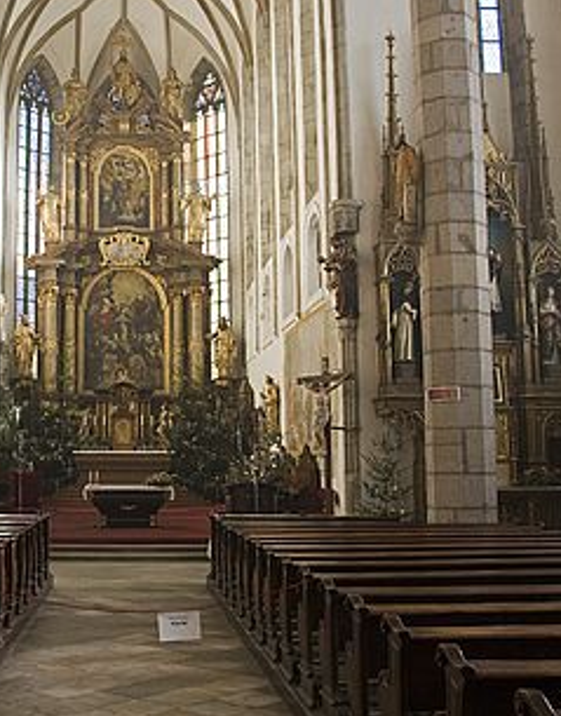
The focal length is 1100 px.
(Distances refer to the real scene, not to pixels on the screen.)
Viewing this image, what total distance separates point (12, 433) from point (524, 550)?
2248cm

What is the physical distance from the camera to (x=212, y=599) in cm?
1130

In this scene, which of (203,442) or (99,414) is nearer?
(203,442)

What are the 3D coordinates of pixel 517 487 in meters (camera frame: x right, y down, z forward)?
(3.41, 1.86, 16.15)

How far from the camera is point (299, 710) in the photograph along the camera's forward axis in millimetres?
5896

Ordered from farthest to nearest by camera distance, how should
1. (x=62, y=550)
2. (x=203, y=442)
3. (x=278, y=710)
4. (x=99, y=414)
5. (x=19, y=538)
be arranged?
(x=99, y=414) > (x=203, y=442) > (x=62, y=550) > (x=19, y=538) > (x=278, y=710)

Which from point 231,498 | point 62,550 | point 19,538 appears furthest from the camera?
point 231,498

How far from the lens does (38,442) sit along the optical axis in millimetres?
28053

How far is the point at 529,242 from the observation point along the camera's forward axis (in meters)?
17.5

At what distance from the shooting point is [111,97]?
118ft

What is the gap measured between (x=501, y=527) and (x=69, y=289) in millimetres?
26025

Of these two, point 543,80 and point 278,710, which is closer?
point 278,710

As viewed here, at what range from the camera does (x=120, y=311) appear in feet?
113

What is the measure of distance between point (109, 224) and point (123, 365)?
4.94 metres

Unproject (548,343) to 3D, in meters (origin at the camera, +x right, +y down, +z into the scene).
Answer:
(4.15, -0.22, 17.36)

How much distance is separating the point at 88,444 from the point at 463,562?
85.3 ft

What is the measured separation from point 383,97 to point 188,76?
20188 millimetres

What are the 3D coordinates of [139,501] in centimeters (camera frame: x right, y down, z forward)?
(-254, 257, 1964)

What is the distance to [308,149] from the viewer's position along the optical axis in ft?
67.9

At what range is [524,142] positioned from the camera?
18113 millimetres

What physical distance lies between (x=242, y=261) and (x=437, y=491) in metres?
23.2

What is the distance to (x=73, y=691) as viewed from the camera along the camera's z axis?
6520mm

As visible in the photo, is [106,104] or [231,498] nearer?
[231,498]
